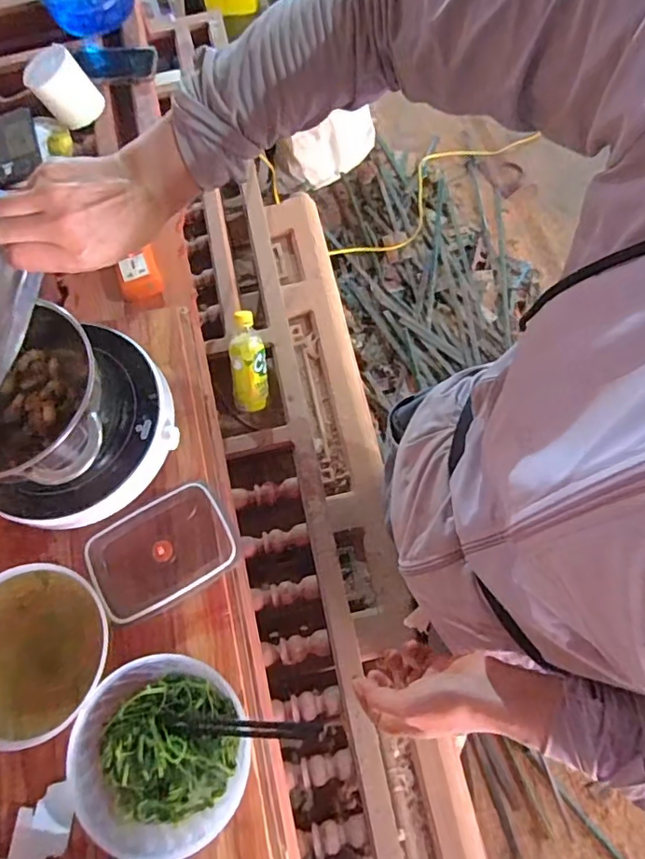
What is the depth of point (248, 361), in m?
0.915
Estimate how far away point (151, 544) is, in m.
0.668
